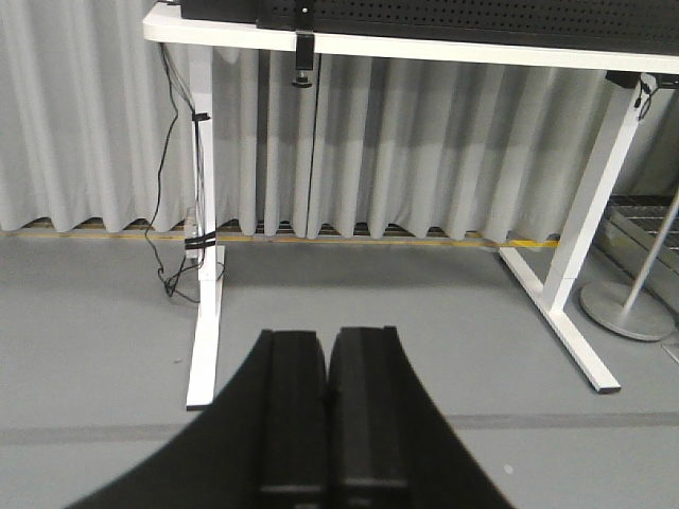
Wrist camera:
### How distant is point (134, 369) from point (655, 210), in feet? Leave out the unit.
6.2

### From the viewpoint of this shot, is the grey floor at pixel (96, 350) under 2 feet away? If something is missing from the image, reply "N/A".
no

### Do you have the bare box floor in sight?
no

